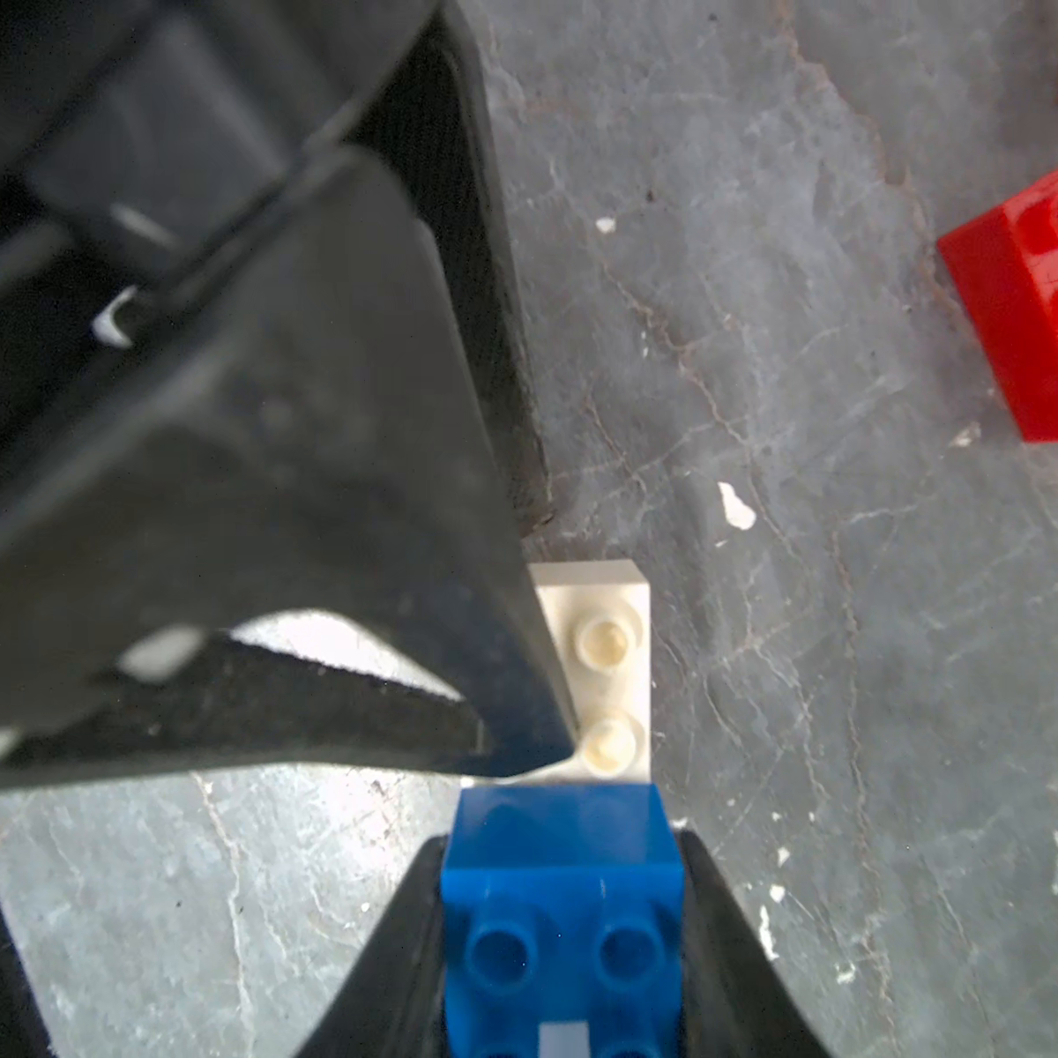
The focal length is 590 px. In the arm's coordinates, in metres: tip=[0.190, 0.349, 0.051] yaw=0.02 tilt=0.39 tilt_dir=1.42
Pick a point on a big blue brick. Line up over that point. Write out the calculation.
Big blue brick: pixel (560, 875)
Spot straight below the gripper: (562, 865)
Error right in the picture: about -0.002 m
Error up in the picture: about 0.010 m
Picture right, in the arm's axes = (cos(yaw), sin(yaw)) = (cos(0.02), sin(0.02)) = (1.000, 0.020)
Picture up, in the arm's axes = (-sin(yaw), cos(yaw)) = (-0.020, 1.000)
Move = error right * picture right + error up * picture up = -0.002 * (1.000, 0.020) + 0.010 * (-0.020, 1.000) = (-0.002, 0.010) m
New position = tip + move = (0.190, 0.349) + (-0.002, 0.010) = (0.188, 0.359) m
Distance to move = sqrt((-0.002)^2 + 0.010^2) = 0.010 m
Already lined up (within 0.02 m)? 0.010 < 0.02, so yes
